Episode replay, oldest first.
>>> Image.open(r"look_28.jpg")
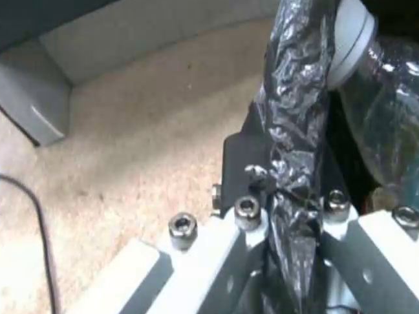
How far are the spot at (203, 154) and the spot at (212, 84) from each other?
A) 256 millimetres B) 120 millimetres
B) 120 millimetres
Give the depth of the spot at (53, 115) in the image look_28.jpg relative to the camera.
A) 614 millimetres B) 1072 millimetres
A) 614 millimetres
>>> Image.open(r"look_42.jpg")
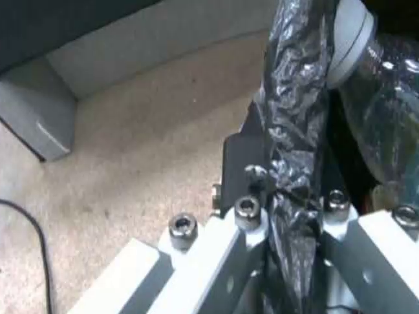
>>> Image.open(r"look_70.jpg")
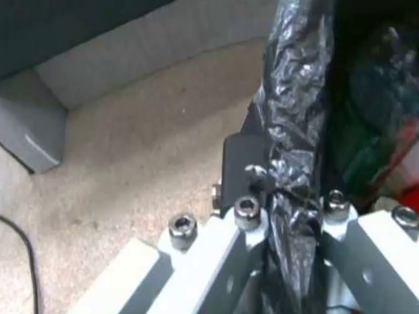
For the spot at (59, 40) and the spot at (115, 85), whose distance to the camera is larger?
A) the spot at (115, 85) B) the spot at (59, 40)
A) the spot at (115, 85)
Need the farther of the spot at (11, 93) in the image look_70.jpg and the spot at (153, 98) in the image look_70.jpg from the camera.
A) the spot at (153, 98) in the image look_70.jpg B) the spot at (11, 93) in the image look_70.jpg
A) the spot at (153, 98) in the image look_70.jpg
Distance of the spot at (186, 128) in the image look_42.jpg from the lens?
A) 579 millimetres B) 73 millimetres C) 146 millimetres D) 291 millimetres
A) 579 millimetres
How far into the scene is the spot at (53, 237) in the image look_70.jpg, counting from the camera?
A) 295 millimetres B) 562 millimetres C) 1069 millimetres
B) 562 millimetres
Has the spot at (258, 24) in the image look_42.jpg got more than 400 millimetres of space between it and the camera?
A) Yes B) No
A) Yes
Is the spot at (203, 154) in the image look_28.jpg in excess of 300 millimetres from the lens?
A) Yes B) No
A) Yes
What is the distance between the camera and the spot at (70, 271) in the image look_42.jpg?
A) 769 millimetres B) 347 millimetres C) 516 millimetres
C) 516 millimetres
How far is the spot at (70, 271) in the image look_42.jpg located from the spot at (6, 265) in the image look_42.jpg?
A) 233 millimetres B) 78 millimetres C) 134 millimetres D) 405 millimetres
C) 134 millimetres
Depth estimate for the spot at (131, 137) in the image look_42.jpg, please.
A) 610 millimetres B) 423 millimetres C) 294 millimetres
A) 610 millimetres
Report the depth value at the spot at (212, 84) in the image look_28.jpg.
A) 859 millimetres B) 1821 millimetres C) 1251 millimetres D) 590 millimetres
D) 590 millimetres
